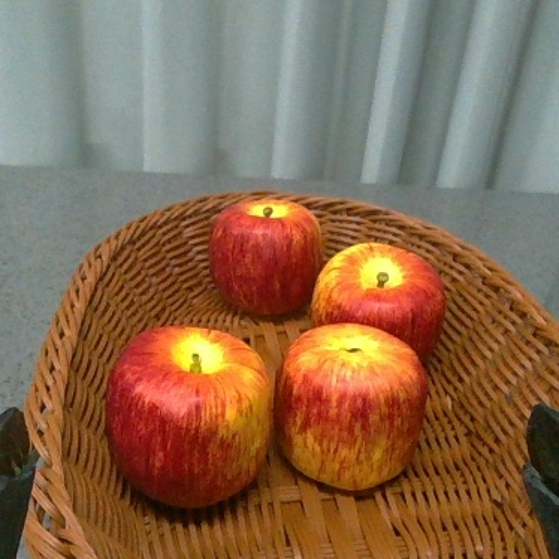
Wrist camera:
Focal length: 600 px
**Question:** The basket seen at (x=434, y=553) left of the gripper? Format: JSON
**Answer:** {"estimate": false}

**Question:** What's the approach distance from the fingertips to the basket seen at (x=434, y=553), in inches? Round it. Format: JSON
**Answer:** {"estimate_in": 3}

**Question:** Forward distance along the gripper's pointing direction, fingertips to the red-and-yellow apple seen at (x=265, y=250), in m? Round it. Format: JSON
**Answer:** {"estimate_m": 0.23}

